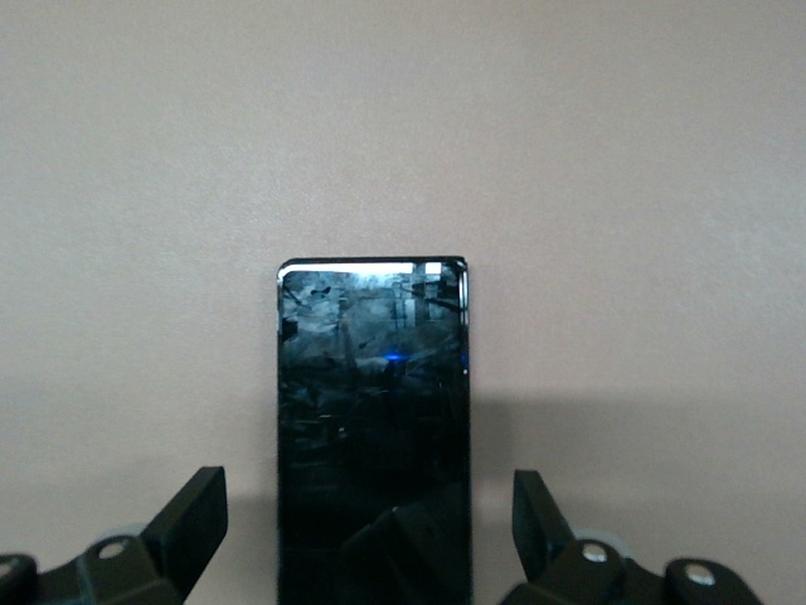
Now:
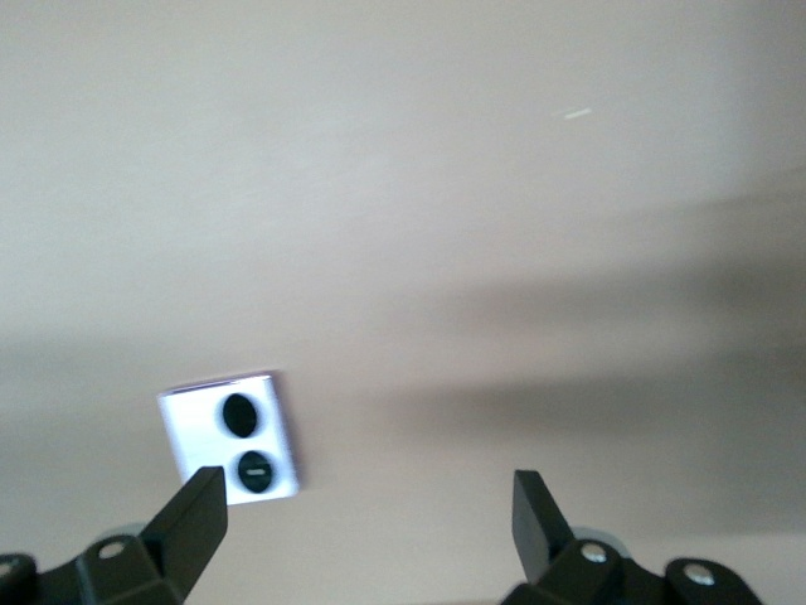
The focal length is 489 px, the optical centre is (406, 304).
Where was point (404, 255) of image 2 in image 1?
[724, 221]
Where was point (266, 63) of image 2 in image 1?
out of view
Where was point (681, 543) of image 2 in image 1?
out of view
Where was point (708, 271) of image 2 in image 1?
out of view
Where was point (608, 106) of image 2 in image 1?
out of view
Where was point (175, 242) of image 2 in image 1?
[360, 141]
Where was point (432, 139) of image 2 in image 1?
[785, 63]
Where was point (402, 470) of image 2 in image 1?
hidden
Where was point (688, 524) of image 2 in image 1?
out of view
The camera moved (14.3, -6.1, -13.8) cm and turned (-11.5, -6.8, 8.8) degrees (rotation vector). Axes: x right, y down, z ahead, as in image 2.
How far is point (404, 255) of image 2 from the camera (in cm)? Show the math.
Same point in image 1: (724, 221)
Lens distortion: small
Without the rotation = (724, 221) rotated by (11.5, 6.8, -8.8) degrees = (813, 39)
Shift in x = 813 - 404 = 409 px
Pixels from centre = 813 - 406 = 407 px
Depth = (focal length * move right - pixels from centre * move ahead) / shift = (489 * 14.3 - 407 * (-13.8)) / 409 = (6992.7 - (-5616.6)) / 409 = 12609.3 / 409 = 30.8 cm
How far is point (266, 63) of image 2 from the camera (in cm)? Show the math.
Same point in image 1: out of view, so can't triangulate
Estimated depth ~ 29.6 cm
